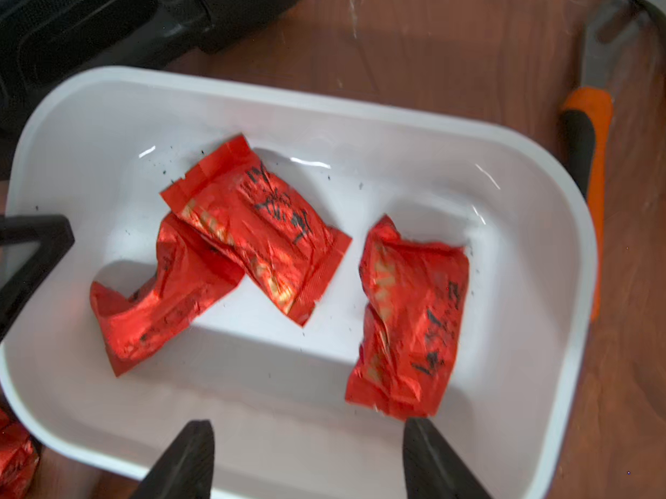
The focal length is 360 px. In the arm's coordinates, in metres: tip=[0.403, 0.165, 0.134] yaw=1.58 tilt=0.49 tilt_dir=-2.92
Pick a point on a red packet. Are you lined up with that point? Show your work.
Red packet: pixel (412, 276)
Going straight down, the gripper lands at: (336, 332)
Gap right in the picture ≈ 0.040 m
Gap up in the picture ≈ 0.033 m
Picture right, in the arm's axes = (cos(yaw), sin(yaw)) = (cos(1.58), sin(1.58)) = (-0.009, 1.000)
Picture up, in the arm's axes = (-sin(yaw), cos(yaw)) = (-1.000, -0.009)
Move = gap right × picture right + gap up × picture up = 0.040 × (-0.009, 1.000) + 0.033 × (-1.000, -0.009) = (-0.033, 0.040) m
Target = tip + move = (0.403, 0.165) + (-0.033, 0.040) = (0.370, 0.205) m
Length of the move = √((-0.033)² + 0.040²) = 0.052 m
Lined up (within 0.02 m)? 0.052 ≥ 0.02, so no
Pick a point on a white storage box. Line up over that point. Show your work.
White storage box: pixel (466, 183)
Going straight down, the gripper lands at: (336, 332)
Gap right in the picture ≈ 0.069 m
Gap up in the picture ≈ 0.077 m
Picture right, in the arm's axes = (cos(yaw), sin(yaw)) = (cos(1.58), sin(1.58)) = (-0.009, 1.000)
Picture up, in the arm's axes = (-sin(yaw), cos(yaw)) = (-1.000, -0.009)
Move = gap right × picture right + gap up × picture up = 0.069 × (-0.009, 1.000) + 0.077 × (-1.000, -0.009) = (-0.078, 0.068) m
Target = tip + move = (0.403, 0.165) + (-0.078, 0.068) = (0.325, 0.233) m
Length of the move = √((-0.078)² + 0.068²) = 0.103 m
Lined up before the move (within 0.02 m)? 0.103 ≥ 0.02, so no
